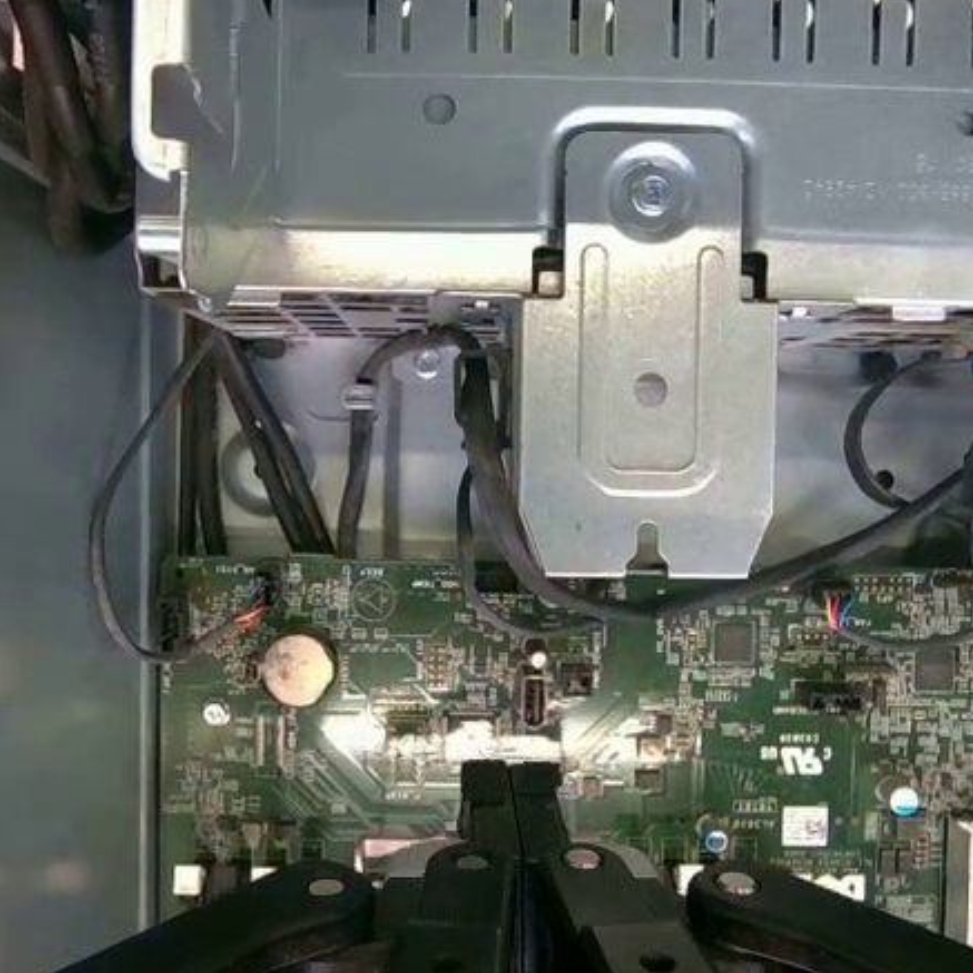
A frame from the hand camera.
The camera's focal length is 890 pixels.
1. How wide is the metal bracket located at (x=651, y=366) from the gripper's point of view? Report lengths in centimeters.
4.8 centimeters.
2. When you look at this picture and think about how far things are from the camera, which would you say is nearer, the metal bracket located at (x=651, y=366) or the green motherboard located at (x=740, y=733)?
The metal bracket.
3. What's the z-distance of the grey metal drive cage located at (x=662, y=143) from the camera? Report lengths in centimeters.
16.5 centimeters.
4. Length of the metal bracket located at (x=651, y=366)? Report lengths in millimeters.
78 millimeters.
